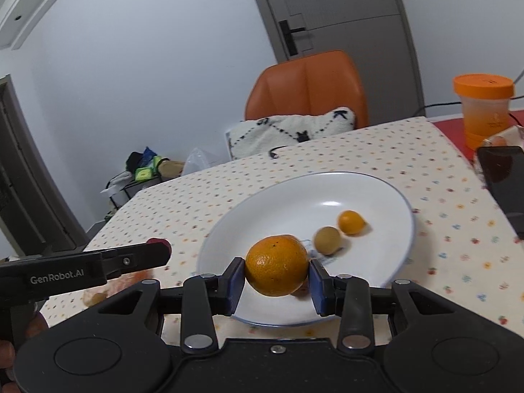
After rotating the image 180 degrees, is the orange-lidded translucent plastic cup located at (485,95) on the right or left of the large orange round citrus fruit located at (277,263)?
left
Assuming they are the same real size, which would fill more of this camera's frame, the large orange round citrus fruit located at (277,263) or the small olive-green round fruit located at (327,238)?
the large orange round citrus fruit
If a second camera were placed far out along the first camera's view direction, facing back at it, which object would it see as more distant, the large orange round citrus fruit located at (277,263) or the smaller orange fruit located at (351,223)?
the large orange round citrus fruit
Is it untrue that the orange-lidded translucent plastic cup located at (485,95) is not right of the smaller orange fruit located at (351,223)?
yes
